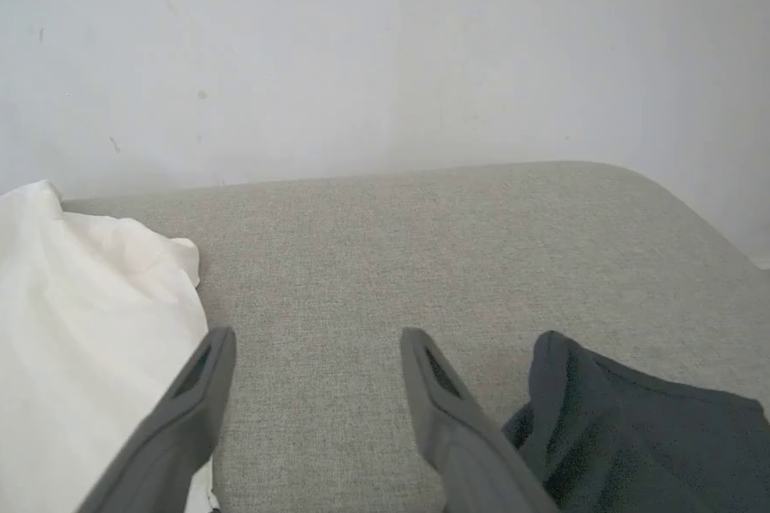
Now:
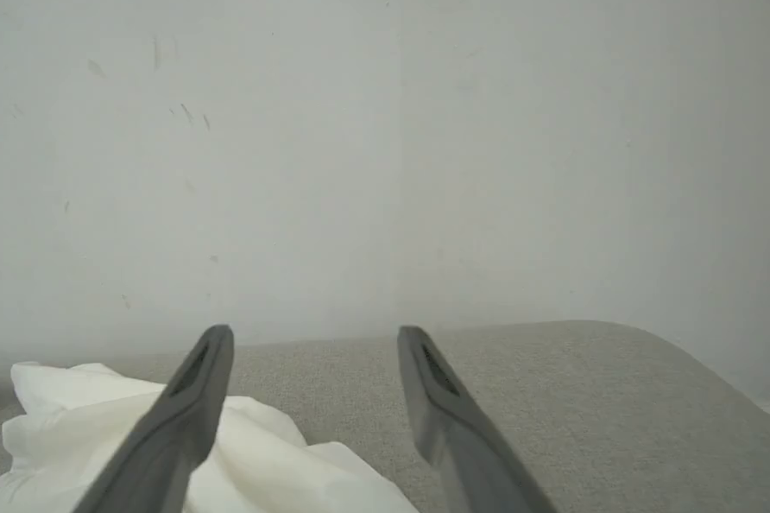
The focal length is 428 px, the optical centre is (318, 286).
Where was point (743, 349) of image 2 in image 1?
[725, 197]
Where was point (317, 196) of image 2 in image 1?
[307, 16]
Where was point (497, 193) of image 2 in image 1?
[501, 14]
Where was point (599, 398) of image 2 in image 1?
[576, 213]
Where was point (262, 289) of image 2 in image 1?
[252, 127]
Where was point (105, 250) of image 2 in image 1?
[85, 83]
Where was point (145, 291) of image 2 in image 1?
[131, 130]
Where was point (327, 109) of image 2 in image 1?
out of view
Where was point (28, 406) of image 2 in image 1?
[31, 226]
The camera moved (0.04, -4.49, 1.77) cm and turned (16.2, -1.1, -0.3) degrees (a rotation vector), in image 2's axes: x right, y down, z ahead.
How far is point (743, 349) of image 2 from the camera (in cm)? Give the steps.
Match in image 1: (725, 197)
Lens distortion: too large to triangulate
Depth ~ 57.1 cm
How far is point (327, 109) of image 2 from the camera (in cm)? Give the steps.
Match in image 1: out of view, so can't triangulate
Depth ~ 42.5 cm
